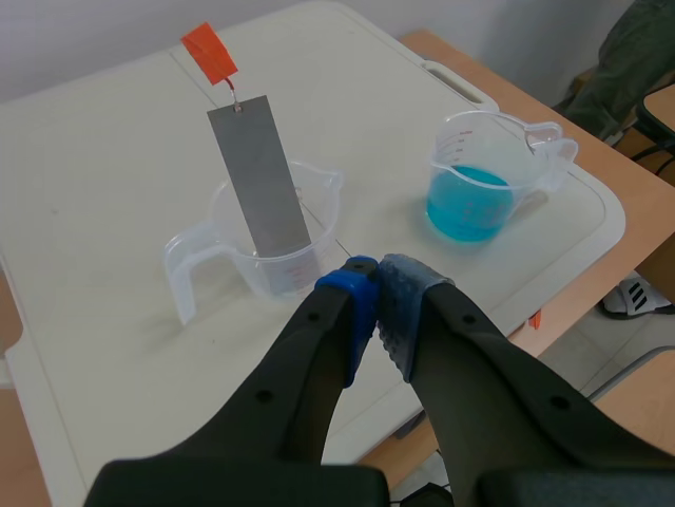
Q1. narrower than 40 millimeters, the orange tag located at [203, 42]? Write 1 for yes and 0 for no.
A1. 1

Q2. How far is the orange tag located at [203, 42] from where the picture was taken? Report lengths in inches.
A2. 10.0

